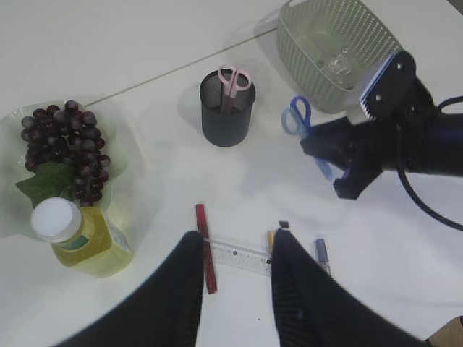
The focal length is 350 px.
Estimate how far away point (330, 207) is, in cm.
56.7
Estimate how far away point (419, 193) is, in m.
0.58
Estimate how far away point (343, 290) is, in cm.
8.3
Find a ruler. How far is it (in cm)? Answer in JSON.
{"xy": [239, 256], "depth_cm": 52.5}
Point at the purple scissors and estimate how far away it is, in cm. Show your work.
Location: (232, 88)
Opposite edges: (223, 88), (249, 86)
Size in pixels = sqrt((249 - 223)**2 + (88 - 86)**2) = 26 px
True size ~ 4.2 cm
Depth = focal length * true size / size in pixels = 350 * 4.2 / 26 = 56.5 cm
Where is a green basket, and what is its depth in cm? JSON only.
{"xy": [331, 40], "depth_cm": 70.2}
